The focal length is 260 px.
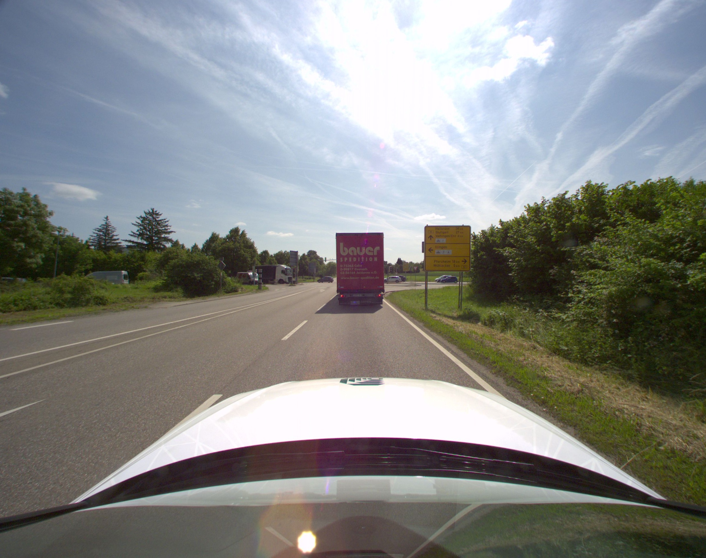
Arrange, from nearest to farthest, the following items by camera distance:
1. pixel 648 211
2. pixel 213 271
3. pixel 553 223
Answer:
pixel 648 211
pixel 553 223
pixel 213 271

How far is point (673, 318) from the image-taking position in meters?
4.49

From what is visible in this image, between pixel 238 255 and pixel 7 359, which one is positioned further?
pixel 238 255

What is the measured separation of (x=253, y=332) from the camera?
7.51 metres

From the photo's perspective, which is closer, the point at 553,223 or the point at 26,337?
the point at 26,337

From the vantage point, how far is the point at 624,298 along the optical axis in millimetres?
5587

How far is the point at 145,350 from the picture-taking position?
5.68 meters

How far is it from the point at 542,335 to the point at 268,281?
52780 millimetres

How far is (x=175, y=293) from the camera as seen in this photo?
24.3 meters

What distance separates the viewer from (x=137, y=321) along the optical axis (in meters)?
9.41

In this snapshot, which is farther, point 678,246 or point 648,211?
point 648,211

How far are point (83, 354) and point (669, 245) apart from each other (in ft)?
40.6

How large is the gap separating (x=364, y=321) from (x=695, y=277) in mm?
7390

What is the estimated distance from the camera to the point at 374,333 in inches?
284

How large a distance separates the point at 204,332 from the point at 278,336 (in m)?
2.35

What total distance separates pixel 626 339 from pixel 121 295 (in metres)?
29.3

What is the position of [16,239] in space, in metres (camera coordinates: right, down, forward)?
(-26.37, -2.86, 20.41)

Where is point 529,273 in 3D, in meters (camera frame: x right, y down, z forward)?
(7.30, -0.15, 11.25)

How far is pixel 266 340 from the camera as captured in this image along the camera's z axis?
6.54 m

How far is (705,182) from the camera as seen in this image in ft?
22.1

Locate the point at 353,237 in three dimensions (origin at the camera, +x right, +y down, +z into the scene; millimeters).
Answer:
(-242, -2117, 14101)

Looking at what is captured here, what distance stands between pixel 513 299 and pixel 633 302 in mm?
9550

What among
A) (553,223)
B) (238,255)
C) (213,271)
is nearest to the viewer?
(553,223)
